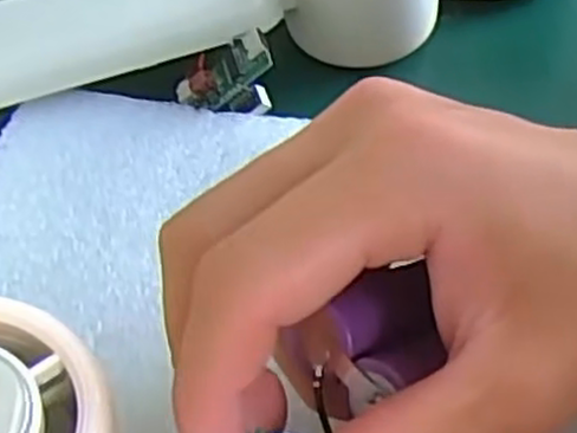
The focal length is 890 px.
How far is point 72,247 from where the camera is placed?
254 mm

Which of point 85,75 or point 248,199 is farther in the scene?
point 85,75

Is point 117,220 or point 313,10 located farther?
point 313,10

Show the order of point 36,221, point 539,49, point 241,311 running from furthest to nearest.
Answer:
point 539,49, point 36,221, point 241,311

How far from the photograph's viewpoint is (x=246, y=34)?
0.29m

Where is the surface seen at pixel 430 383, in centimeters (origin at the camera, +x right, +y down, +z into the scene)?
(2.6, 3.1, 16.4)

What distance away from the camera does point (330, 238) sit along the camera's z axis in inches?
5.99

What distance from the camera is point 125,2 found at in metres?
0.30

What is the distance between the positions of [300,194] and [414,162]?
0.068 ft

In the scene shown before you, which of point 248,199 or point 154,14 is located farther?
point 154,14

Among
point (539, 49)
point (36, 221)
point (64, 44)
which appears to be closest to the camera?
point (36, 221)

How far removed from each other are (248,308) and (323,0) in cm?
17.6

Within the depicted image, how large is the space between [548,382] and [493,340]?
0.01 meters

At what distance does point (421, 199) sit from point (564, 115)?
0.23 metres

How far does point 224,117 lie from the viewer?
0.29m

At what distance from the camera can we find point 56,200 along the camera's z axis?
0.27 metres

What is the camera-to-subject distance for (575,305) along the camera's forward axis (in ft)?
0.53

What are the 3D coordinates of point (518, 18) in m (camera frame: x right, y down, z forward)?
(0.091, -0.079, 0.347)

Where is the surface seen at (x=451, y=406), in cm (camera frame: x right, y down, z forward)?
(2.9, 3.4, 16.0)

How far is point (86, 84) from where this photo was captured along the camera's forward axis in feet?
0.96

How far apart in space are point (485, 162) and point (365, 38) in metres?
0.17

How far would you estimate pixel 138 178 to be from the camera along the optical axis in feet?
0.90

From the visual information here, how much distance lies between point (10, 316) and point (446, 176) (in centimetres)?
8.7
